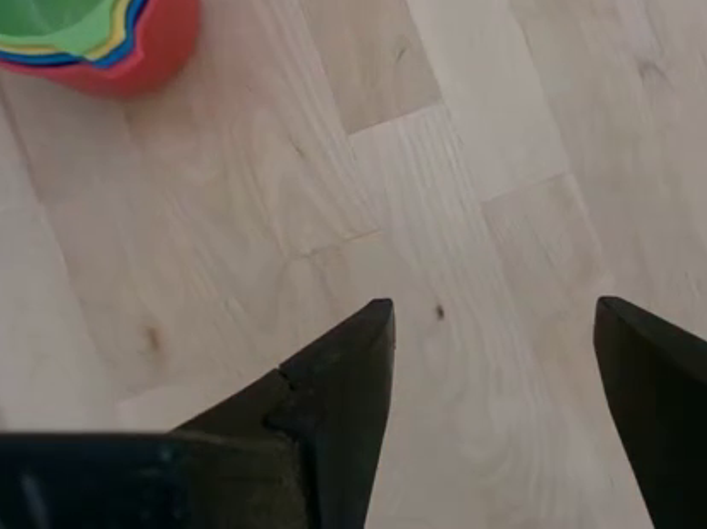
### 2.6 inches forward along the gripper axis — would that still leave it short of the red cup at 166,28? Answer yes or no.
Yes.

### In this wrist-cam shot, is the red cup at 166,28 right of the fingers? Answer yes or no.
No.

